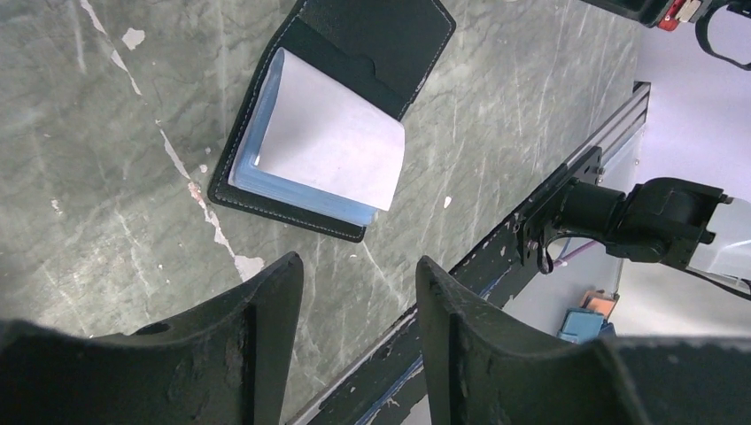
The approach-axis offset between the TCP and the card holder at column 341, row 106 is 9.4cm.
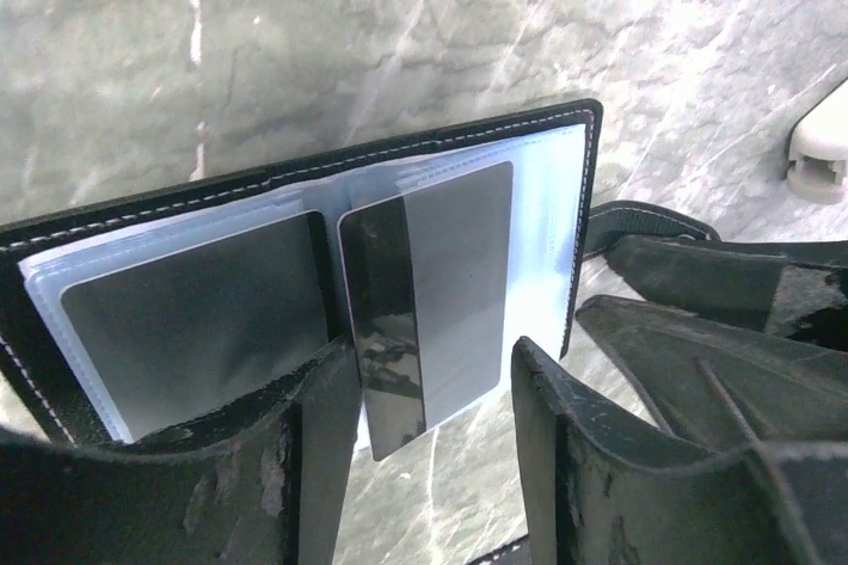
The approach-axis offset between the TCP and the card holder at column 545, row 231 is 3.4cm.
